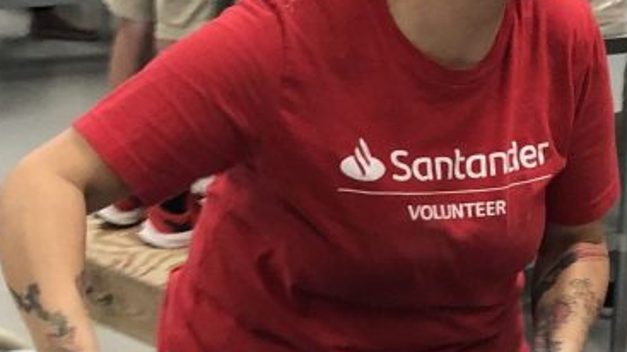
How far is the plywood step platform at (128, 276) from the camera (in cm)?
415.2
